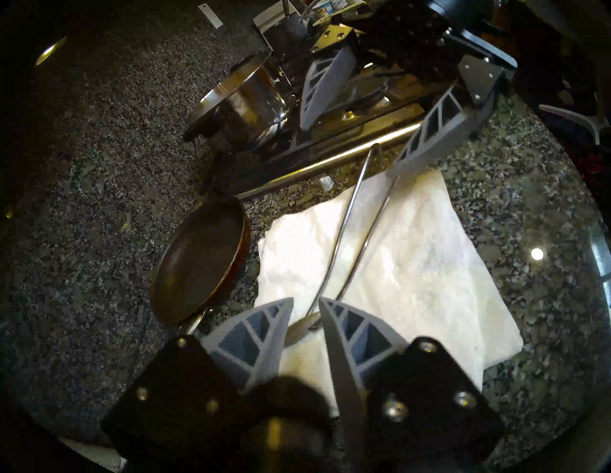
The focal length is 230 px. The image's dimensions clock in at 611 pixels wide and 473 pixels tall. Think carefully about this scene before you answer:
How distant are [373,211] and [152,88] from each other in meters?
0.598

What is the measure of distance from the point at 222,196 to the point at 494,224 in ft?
1.391

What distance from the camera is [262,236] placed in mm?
334

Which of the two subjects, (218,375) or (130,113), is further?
(130,113)

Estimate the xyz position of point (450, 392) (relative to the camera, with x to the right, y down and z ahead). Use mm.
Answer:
(37, 40, 52)

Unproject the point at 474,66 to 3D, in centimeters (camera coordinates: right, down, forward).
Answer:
(9.8, -9.9, 10.8)

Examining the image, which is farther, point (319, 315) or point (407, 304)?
point (319, 315)

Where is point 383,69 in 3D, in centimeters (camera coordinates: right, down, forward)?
(13.1, -28.0, 35.1)

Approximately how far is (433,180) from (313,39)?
81.2 centimetres

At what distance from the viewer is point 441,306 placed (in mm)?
131

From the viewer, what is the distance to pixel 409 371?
61 millimetres

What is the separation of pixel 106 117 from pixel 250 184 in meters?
0.321

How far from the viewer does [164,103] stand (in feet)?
1.626

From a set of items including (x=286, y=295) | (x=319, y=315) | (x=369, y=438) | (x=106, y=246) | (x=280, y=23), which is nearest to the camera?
(x=369, y=438)

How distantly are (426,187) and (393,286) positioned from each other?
0.081m

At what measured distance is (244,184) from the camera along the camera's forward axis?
410 mm

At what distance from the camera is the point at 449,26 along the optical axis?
112mm

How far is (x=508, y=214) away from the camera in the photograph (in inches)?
6.93

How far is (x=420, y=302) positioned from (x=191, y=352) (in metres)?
0.129

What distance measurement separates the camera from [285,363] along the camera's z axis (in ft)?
0.541

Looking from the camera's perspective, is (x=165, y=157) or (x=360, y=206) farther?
(x=165, y=157)

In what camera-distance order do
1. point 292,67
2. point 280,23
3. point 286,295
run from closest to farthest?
point 286,295 < point 292,67 < point 280,23

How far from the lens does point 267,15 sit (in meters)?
0.918
